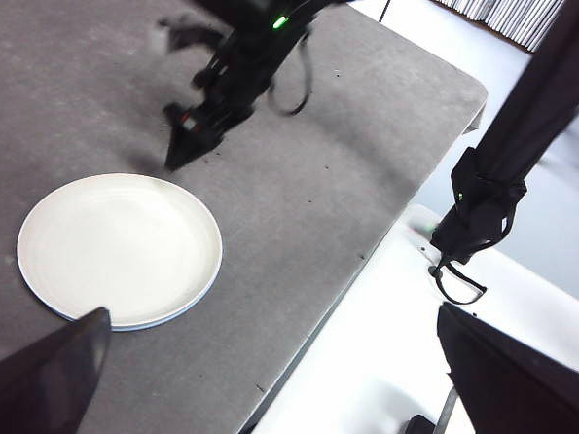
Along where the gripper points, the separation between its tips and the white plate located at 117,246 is 34.7cm.
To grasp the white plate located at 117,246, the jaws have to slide left.
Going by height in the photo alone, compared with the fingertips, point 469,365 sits lower.
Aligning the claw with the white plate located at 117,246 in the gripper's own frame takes 17.9cm to the left and 14.1cm down.
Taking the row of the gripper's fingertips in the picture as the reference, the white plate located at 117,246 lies above it.
